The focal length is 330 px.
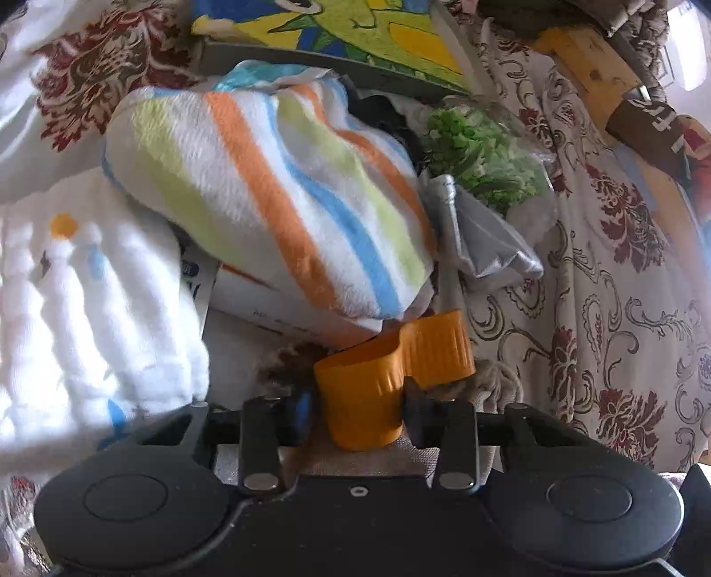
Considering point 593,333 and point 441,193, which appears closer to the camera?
point 441,193

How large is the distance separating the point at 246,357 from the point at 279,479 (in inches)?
3.72

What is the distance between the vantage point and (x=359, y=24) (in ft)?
0.939

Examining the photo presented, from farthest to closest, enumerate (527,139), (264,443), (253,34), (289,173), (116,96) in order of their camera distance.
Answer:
(527,139)
(253,34)
(116,96)
(289,173)
(264,443)

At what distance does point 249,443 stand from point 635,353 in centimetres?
42.3

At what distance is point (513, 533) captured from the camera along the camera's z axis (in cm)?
4.3

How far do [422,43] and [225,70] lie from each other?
0.296 meters

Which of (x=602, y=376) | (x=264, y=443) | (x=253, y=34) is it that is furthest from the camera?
(x=602, y=376)

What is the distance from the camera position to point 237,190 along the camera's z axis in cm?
9.3

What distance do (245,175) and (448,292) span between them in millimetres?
183

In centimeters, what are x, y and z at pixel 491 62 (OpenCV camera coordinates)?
(21.5, -39.8, 40.2)

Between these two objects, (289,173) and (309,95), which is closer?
(289,173)

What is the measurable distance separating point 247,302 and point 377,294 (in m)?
0.054

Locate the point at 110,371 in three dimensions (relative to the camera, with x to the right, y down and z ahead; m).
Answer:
(-0.069, 0.018, 0.072)

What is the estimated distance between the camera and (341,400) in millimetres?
130

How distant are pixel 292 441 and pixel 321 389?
0.041 m

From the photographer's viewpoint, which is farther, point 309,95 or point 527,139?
point 527,139

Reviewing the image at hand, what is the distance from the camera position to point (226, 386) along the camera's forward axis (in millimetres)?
135

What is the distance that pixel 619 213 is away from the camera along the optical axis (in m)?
0.339

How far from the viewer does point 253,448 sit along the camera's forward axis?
0.071 metres

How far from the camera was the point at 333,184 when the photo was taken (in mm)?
119

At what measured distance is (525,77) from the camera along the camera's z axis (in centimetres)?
38.4

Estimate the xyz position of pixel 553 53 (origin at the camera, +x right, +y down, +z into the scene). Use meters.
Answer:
(0.419, -0.547, 0.466)
